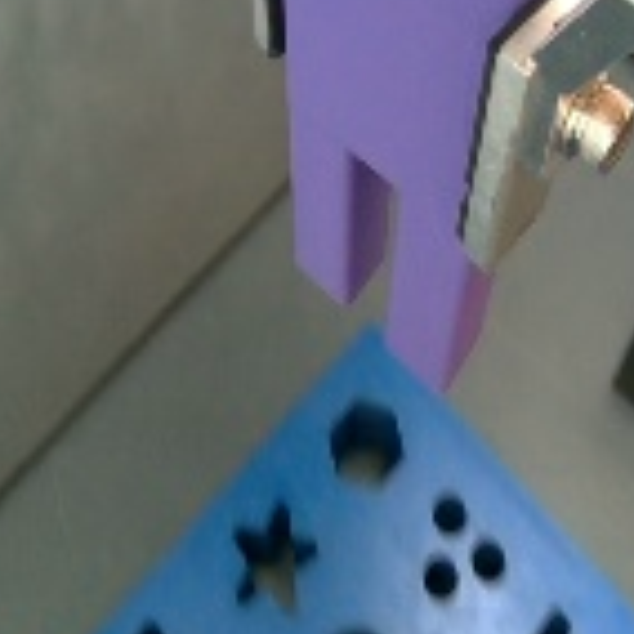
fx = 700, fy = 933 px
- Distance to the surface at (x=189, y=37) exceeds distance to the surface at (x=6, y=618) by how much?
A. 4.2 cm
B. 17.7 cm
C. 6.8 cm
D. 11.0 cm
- C
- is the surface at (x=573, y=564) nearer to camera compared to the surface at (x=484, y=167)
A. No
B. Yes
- A
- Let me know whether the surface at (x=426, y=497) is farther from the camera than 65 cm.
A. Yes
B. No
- B
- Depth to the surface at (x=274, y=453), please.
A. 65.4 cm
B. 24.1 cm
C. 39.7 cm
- C
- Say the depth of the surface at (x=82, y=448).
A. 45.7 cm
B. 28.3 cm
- A
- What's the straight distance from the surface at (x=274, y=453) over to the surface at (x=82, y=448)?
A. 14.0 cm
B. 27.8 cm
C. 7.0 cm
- A
